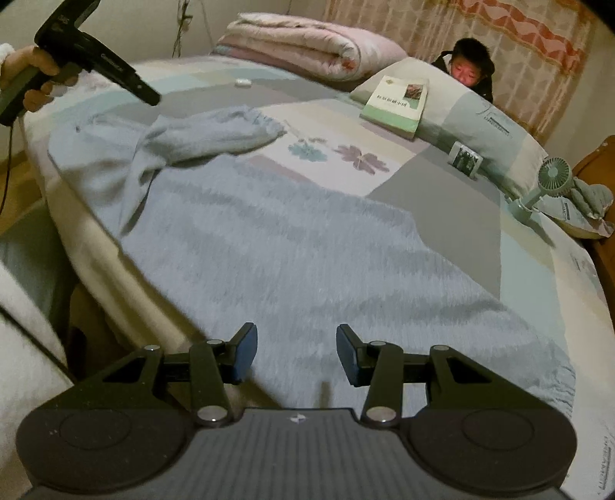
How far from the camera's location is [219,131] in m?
0.426

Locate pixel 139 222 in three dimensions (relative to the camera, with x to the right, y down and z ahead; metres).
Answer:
(-0.166, -0.044, 0.263)

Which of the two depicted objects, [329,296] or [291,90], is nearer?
[329,296]

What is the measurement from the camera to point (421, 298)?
10.69 inches

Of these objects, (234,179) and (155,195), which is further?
(234,179)

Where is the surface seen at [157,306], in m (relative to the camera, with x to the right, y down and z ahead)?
(-0.116, 0.035, 0.213)

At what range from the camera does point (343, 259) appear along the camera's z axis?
29.0 centimetres

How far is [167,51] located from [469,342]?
2147mm

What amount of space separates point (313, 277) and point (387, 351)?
0.576 ft

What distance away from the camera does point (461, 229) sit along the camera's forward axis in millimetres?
410

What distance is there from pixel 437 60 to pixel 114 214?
1.509 m

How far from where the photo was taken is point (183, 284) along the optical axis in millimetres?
227

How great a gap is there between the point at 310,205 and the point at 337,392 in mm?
221

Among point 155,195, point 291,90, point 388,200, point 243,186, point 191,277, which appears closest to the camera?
point 191,277

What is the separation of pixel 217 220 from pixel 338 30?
3.415 feet

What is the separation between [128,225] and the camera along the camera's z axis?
257 millimetres

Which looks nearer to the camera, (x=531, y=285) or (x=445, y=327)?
(x=445, y=327)

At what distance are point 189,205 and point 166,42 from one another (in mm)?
1885

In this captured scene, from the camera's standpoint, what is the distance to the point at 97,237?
24.6 cm

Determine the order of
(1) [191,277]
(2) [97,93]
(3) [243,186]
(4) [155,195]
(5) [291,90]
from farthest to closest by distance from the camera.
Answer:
(5) [291,90], (2) [97,93], (3) [243,186], (4) [155,195], (1) [191,277]

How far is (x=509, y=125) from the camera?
2.061ft

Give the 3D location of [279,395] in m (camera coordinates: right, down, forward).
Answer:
(-0.013, 0.092, 0.184)

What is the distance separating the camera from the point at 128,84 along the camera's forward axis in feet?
0.719
